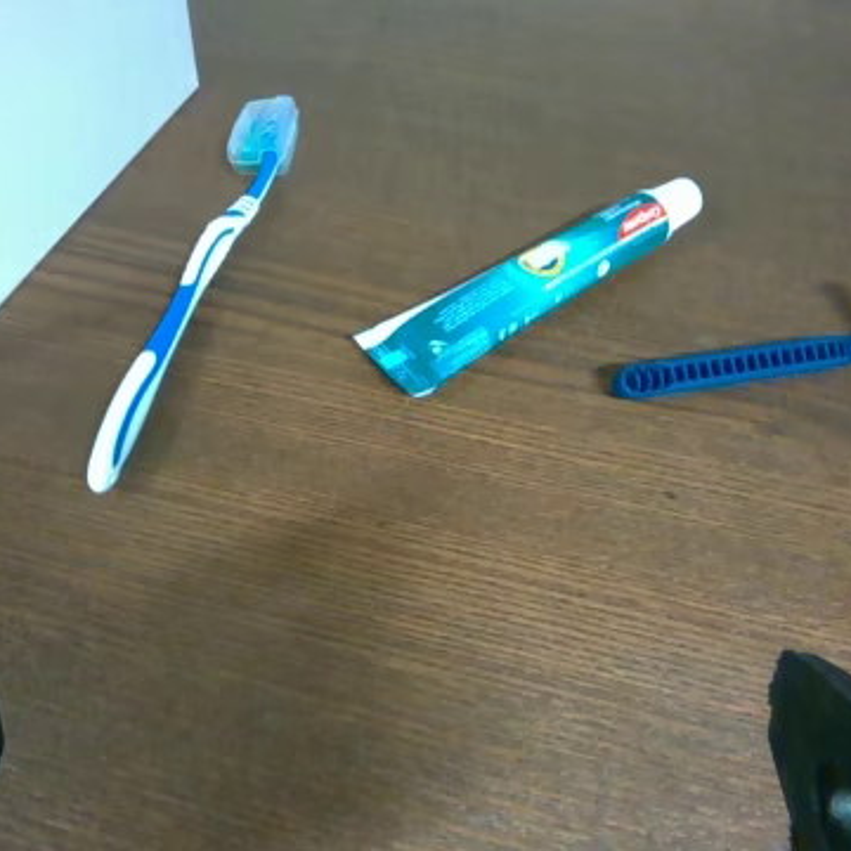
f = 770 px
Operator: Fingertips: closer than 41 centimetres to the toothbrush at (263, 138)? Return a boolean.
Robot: true
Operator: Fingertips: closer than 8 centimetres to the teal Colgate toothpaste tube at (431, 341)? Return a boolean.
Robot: false
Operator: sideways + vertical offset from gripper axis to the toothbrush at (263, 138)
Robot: 4.3 centimetres to the left and 4.7 centimetres up
